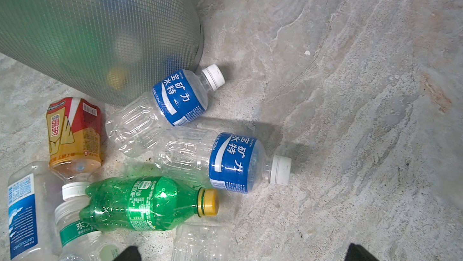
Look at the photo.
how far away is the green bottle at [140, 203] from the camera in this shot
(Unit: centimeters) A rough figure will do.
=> I'd say 24 cm.
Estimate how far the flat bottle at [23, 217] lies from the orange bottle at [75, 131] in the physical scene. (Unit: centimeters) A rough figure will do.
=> ~11 cm
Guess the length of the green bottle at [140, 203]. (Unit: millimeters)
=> Looks like 151 mm.
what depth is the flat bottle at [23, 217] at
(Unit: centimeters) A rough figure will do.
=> 27 cm, roughly.
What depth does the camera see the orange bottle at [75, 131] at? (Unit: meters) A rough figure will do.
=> Its depth is about 0.29 m.
